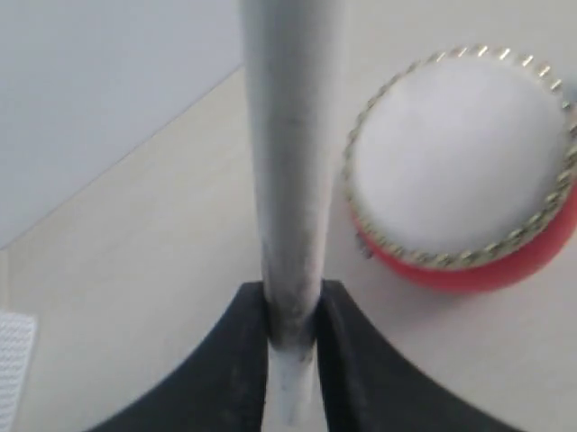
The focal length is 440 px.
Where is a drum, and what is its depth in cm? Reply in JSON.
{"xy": [462, 150], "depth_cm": 24.0}
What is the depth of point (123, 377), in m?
0.444
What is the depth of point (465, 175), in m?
0.236
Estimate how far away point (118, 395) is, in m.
0.440
